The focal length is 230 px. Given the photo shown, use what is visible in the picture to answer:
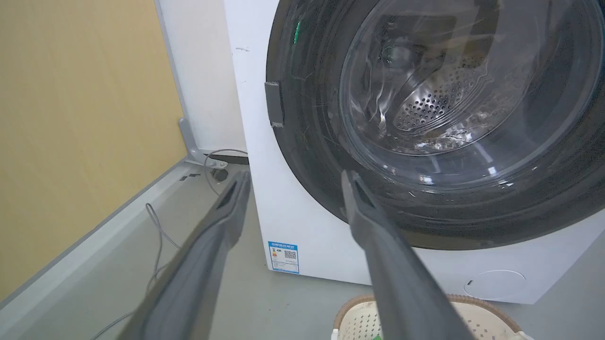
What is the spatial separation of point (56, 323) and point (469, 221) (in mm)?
924

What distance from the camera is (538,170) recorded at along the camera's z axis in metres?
0.297

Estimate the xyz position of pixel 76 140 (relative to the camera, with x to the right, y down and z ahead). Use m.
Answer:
(-0.599, -0.067, 0.593)

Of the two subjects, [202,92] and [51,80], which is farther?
[202,92]

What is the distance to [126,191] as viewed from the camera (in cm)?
76.9

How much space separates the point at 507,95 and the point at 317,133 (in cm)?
28.4

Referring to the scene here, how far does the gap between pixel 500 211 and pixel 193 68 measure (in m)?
1.001

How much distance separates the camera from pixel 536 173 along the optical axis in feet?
0.982

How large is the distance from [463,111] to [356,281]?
1.381 ft

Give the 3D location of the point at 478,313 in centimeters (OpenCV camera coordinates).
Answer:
(30.6, 25.6, 37.7)

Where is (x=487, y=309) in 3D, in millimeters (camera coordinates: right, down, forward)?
(314, 244, 368)

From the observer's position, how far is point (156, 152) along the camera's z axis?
0.867 metres

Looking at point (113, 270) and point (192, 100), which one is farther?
point (192, 100)

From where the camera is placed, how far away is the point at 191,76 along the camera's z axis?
89.7cm

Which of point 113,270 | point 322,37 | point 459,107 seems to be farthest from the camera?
point 113,270

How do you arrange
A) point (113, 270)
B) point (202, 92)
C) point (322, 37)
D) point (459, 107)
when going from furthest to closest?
point (202, 92) → point (113, 270) → point (459, 107) → point (322, 37)

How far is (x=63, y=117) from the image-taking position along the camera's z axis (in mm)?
553

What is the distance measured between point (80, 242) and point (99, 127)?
0.340m

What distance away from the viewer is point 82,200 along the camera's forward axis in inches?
24.77

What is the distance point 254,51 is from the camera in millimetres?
313

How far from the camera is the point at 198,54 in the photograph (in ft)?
2.772

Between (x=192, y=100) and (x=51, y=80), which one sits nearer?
(x=51, y=80)

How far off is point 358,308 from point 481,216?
25.0 centimetres
